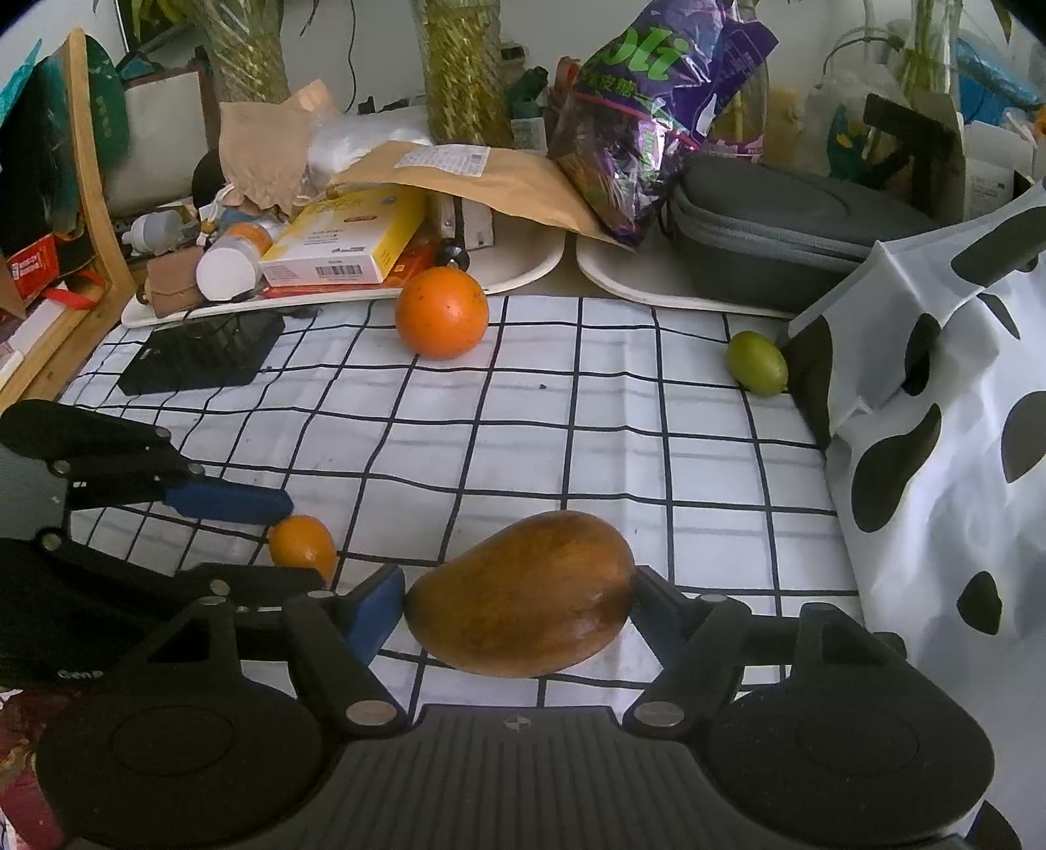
Suppose a straight sweep across the picture passes the yellow fruit located at (299, 541) and then the brown mango located at (539, 597). Does it end on the left or right side?
Right
Suppose a bug flipped the camera feed horizontally. Would the brown mango located at (539, 597) then show up to the left or right of the yellow fruit located at (299, 541)?
Left
A robot must reject the incorrect claim about distance to the camera. Which does it reject: the brown mango located at (539, 597) is nearer or the yellow fruit located at (299, 541) is nearer?
The yellow fruit is nearer
